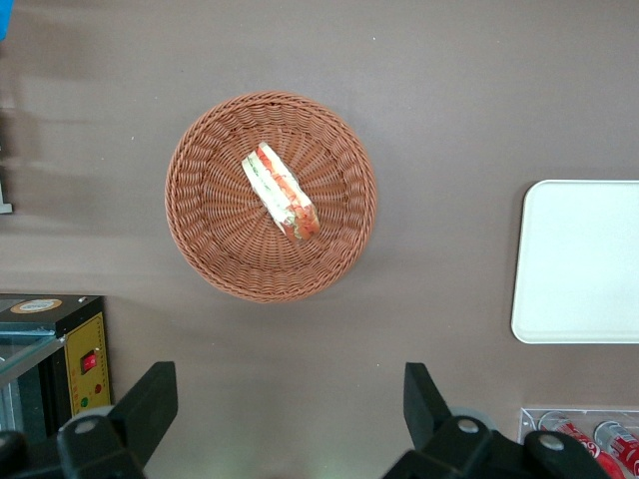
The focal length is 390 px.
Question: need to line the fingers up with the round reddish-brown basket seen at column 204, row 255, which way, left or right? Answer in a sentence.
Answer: In this image, the round reddish-brown basket seen at column 204, row 255 sits on the gripper's left.

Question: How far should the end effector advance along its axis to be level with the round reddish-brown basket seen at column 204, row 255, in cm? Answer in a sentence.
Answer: Looking down the gripper's axis, the fingertips are behind the round reddish-brown basket seen at column 204, row 255 by 40.7cm.

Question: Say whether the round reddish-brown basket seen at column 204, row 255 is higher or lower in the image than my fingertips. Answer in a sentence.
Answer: The round reddish-brown basket seen at column 204, row 255 is higher in the image.

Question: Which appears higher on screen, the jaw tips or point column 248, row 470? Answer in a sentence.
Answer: In the image, the jaw tips appear higher than point column 248, row 470.

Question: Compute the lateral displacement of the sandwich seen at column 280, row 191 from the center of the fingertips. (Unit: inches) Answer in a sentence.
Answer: The sideways correction needed to align the end effector with the sandwich seen at column 280, row 191 is 1.5in left.

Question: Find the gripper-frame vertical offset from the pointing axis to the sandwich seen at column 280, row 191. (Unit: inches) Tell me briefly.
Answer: It's 2.5in up in the gripper's frame.

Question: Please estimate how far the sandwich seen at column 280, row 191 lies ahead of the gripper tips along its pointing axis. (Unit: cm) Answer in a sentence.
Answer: Projected onto the approach axis, the distance from the fingertips to the sandwich seen at column 280, row 191 comes to 33.8cm.

